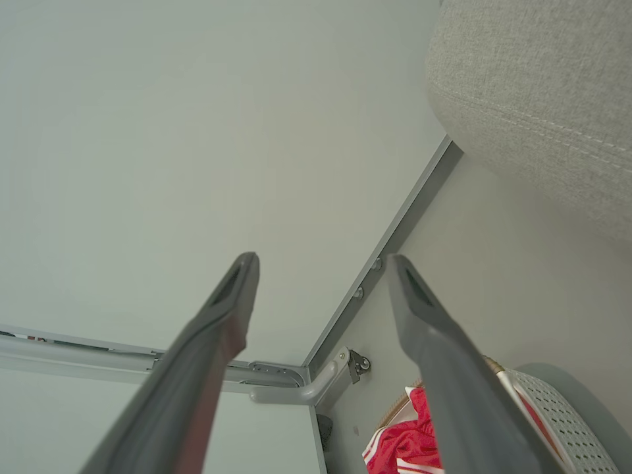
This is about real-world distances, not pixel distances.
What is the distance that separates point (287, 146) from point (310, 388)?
2.004ft

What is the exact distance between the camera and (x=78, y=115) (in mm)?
519

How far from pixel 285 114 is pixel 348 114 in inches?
4.66

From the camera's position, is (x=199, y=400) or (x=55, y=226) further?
(x=55, y=226)

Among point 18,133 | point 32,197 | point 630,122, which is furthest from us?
point 32,197

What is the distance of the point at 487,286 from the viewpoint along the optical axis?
1.873 feet

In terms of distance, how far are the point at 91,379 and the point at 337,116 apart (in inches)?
29.55

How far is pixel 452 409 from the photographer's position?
2.52 inches

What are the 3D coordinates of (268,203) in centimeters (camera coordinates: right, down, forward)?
(-9.9, -6.9, 67.3)

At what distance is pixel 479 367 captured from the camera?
0.067 m

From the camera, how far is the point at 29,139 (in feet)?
1.707

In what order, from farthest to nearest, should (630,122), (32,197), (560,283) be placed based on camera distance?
(32,197) > (560,283) > (630,122)

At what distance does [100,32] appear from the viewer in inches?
18.49

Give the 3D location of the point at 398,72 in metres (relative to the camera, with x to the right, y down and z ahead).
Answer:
(0.149, -0.298, 0.579)

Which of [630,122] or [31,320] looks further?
[31,320]

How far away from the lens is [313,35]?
1.725 ft

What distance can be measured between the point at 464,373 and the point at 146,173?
2.123 ft

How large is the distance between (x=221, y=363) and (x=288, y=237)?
64.9cm

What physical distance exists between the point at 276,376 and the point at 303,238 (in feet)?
1.500

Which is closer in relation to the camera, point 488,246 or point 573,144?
point 573,144

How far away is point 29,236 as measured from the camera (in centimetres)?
60.7

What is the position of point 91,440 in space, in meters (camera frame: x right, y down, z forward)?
(-0.424, 0.387, 0.587)

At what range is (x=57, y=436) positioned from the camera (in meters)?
0.569
